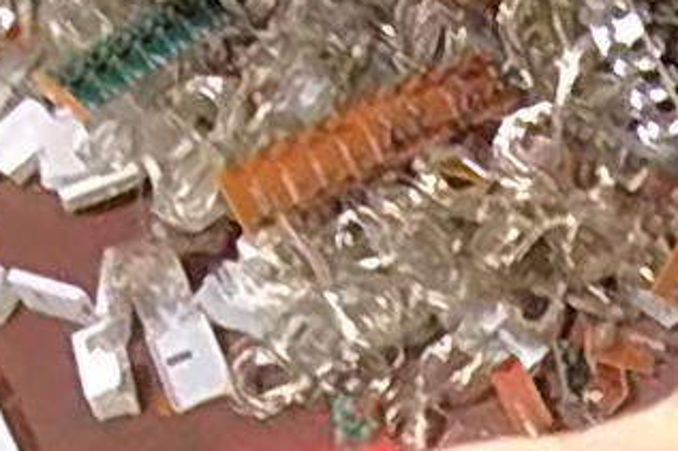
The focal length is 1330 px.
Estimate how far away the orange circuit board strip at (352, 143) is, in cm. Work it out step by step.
Edges: (229, 212), (504, 72)
Physical size ~ 9.8 cm
Size in pixels = sqrt((504 - 229)**2 + (212 - 72)**2) = 309 px
Depth = focal length * physical size / size in pixels = 1330 * 9.8 / 309 = 42.2 cm
